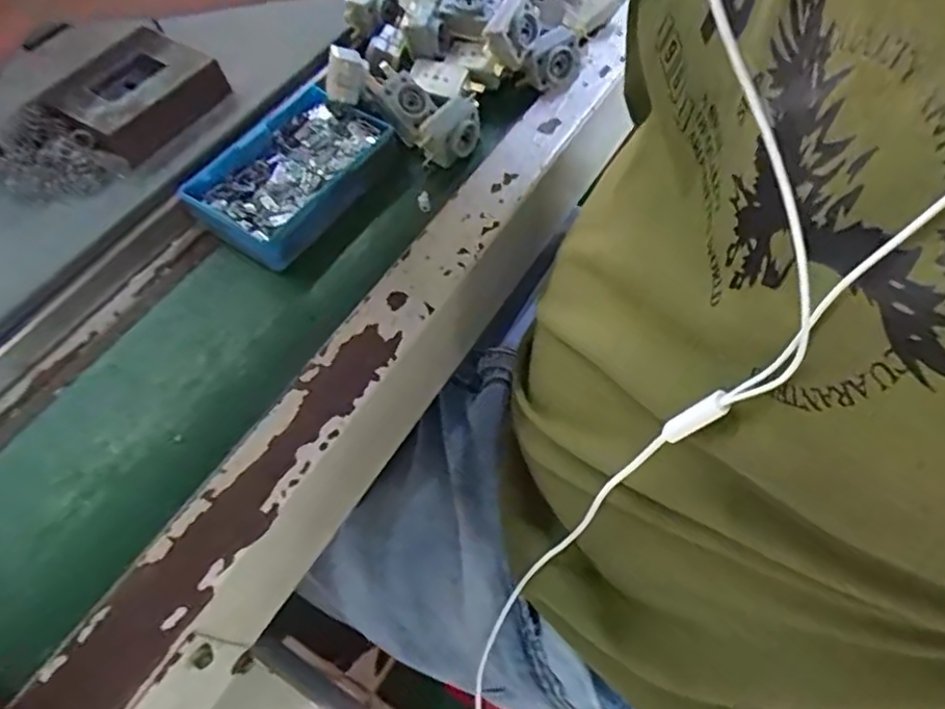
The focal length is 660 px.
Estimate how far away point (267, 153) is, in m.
0.391
